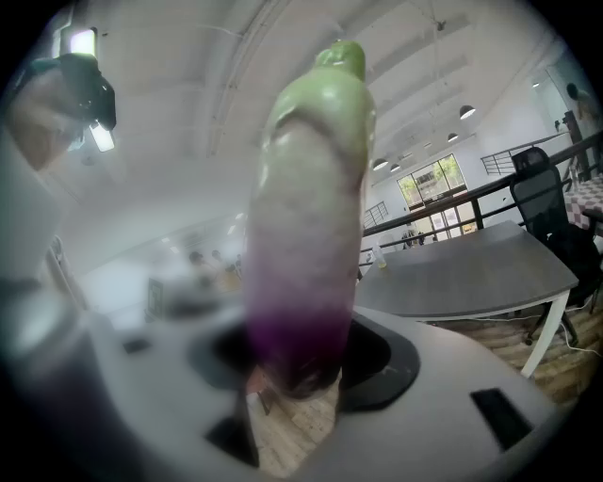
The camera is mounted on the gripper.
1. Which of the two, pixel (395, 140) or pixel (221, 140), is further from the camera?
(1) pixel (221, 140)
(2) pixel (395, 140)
(2)
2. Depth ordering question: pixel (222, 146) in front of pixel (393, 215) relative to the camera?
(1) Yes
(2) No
(1)
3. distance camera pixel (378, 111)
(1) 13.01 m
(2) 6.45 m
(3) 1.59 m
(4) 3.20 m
(4)
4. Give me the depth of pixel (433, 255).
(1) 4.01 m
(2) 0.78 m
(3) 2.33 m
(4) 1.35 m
(2)
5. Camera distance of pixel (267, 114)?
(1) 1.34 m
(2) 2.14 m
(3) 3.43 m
(2)
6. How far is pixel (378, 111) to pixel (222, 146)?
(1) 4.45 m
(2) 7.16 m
(1)
